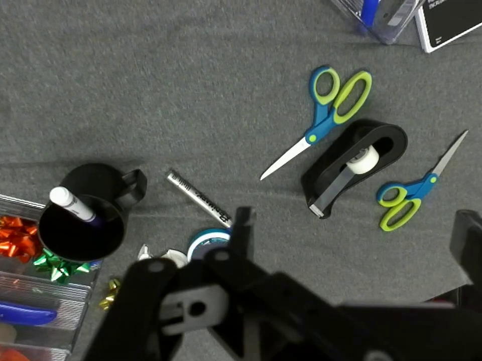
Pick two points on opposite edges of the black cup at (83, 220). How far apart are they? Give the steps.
True size ~ 11.9 cm
Endpoints: (65, 259), (111, 165)
Size in the image = sqrt((111 - 65)**2 + (259 - 165)**2) = 105 px
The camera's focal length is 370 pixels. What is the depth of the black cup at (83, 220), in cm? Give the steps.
Distance from the camera = focal length * true size / size in the image = 370 * 11.9 / 105 = 41.9 cm
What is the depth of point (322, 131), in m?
0.515
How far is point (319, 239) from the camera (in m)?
0.603
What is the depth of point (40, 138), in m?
0.432
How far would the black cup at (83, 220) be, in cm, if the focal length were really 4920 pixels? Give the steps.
Distance from the camera = focal length * true size / size in the image = 4920 * 11.9 / 105 = 557.6 cm
